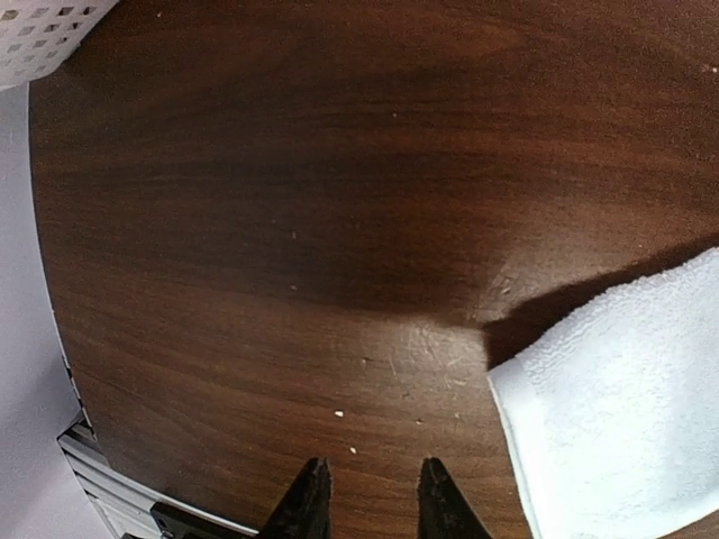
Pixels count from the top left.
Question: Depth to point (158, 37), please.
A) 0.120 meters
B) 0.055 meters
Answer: A

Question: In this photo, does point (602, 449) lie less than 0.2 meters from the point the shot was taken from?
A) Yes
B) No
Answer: A

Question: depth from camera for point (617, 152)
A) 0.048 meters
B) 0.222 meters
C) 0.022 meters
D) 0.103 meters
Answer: D

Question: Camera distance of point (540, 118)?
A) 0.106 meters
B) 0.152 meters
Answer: A

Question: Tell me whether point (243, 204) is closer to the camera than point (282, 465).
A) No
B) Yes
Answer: B

